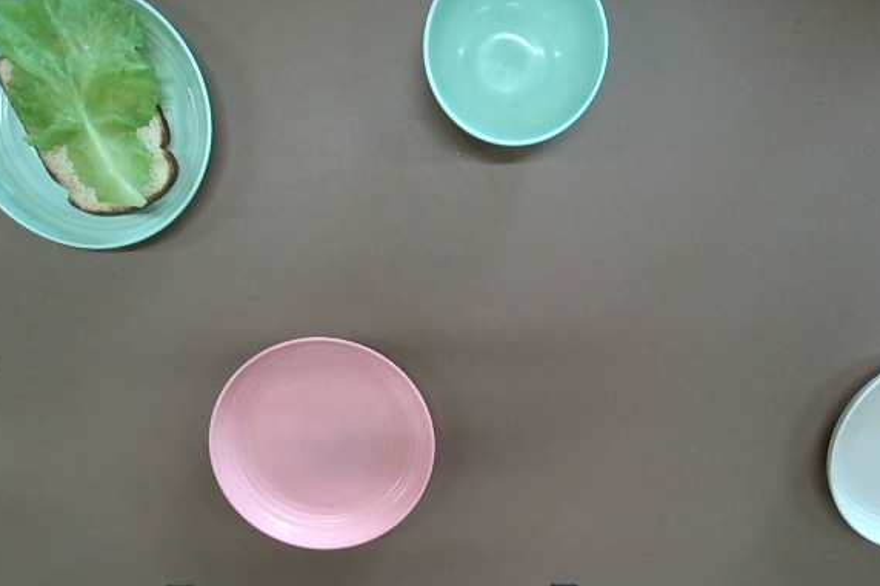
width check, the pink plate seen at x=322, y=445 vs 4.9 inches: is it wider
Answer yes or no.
Yes

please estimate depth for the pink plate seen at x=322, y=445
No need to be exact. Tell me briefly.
The z-distance from the camera to the pink plate seen at x=322, y=445 is 22 inches.

